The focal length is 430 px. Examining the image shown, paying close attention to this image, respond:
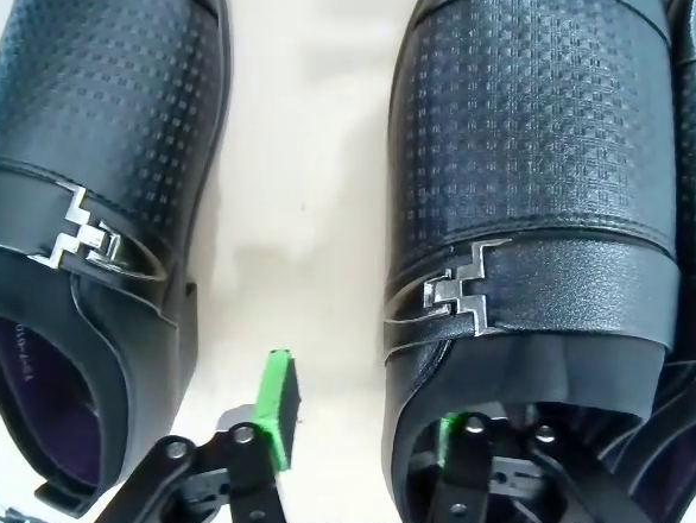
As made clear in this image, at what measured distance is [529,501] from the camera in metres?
0.088

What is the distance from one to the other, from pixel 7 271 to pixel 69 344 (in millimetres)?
29

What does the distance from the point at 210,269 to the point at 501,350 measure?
13.8 cm

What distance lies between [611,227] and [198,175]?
13.3cm

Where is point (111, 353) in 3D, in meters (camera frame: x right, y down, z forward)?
(-0.074, 0.028, 0.119)

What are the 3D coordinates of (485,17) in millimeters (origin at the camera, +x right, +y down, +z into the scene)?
(39, -70, 105)

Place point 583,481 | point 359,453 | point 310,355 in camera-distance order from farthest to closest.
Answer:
point 359,453 → point 310,355 → point 583,481

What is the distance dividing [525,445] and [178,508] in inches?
3.35

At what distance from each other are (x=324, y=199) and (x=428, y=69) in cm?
7.0

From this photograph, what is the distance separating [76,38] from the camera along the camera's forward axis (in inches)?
3.90

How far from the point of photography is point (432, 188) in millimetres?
120

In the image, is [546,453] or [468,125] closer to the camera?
[546,453]

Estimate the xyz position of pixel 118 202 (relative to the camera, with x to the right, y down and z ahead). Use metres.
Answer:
(-0.067, -0.018, 0.113)

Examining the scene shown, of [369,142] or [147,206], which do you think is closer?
[147,206]

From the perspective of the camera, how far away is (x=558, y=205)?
96 millimetres

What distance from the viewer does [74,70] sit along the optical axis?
99 mm

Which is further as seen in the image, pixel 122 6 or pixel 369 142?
pixel 369 142

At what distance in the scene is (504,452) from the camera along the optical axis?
9.3cm

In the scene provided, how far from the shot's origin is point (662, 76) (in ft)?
0.316

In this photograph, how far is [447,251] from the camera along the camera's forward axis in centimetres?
11.2

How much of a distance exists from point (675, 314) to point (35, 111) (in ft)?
0.627

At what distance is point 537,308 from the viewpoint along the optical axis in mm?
92

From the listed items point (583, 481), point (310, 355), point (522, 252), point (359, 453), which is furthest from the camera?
point (359, 453)
